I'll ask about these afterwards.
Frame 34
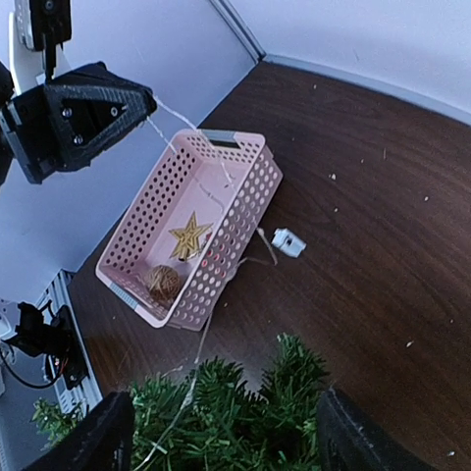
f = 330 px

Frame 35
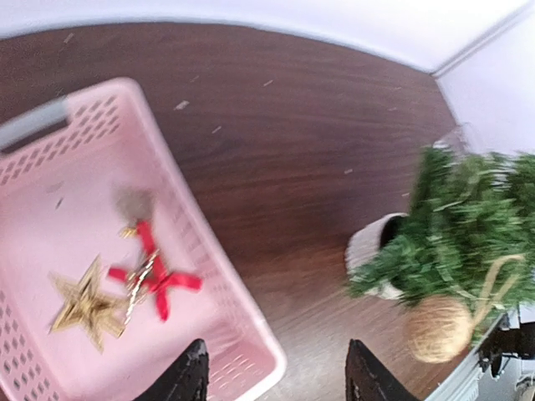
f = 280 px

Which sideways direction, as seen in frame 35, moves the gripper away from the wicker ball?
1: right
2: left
2
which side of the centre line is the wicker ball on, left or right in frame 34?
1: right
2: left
2
